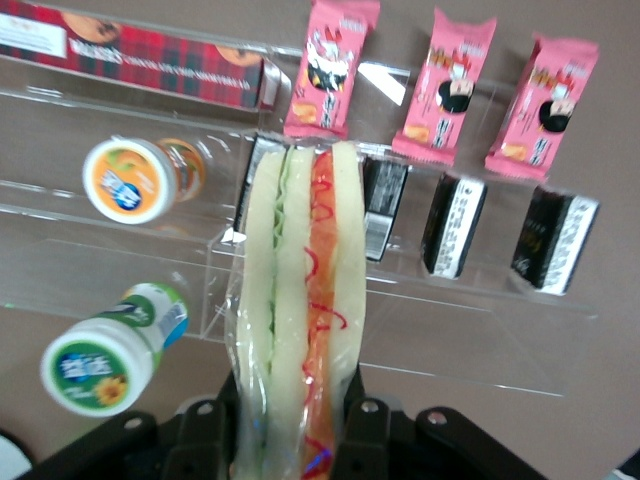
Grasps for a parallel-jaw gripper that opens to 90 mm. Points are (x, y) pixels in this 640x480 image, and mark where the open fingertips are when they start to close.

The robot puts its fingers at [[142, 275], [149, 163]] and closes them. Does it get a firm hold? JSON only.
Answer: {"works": false, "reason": "finger_hits_object"}

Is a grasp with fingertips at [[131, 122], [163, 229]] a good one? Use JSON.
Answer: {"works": true}

